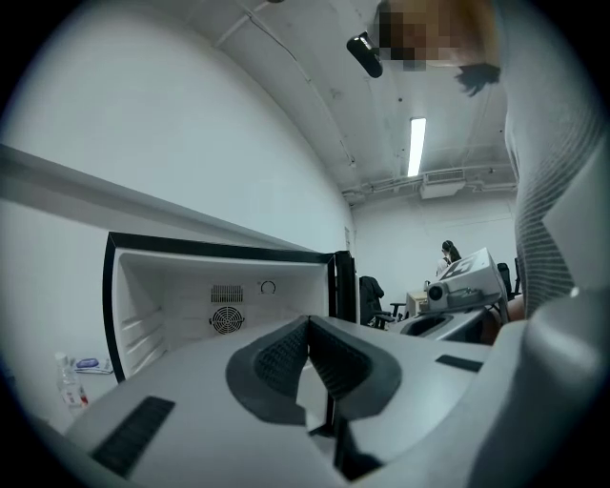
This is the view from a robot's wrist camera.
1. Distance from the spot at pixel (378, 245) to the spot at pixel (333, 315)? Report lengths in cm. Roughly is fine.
341 centimetres.
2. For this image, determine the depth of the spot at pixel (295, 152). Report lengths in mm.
1554 millimetres.
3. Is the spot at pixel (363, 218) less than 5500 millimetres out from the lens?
Yes.
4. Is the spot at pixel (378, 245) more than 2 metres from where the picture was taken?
Yes.
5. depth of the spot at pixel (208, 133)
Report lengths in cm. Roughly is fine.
64 centimetres.
